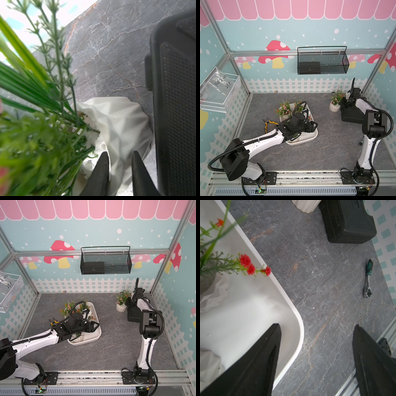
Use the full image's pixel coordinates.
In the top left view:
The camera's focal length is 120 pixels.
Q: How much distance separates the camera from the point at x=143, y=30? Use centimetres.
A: 14.2 cm.
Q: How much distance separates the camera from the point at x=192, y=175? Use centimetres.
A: 6.3 cm.
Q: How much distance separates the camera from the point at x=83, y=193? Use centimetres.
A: 6.4 cm.
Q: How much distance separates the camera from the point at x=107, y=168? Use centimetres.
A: 8.5 cm.
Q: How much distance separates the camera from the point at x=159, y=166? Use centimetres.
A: 7.8 cm.
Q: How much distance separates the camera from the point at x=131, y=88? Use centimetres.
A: 15.4 cm.
